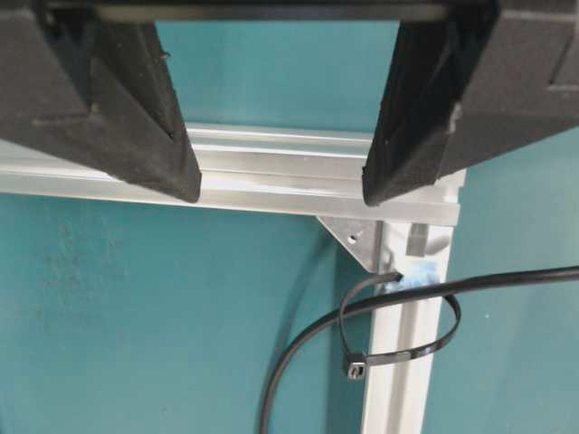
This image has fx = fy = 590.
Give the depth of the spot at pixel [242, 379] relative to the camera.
345 mm.
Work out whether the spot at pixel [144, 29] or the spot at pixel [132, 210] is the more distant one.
The spot at pixel [132, 210].
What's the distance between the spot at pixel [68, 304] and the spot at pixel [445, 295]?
212 mm.
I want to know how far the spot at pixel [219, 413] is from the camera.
362 mm.
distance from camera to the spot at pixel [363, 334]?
314 mm.
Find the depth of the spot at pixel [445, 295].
251 mm.
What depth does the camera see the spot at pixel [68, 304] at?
336 mm.
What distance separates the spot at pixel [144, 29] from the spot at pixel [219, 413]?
290 mm.
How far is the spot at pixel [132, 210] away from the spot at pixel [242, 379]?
120 mm.
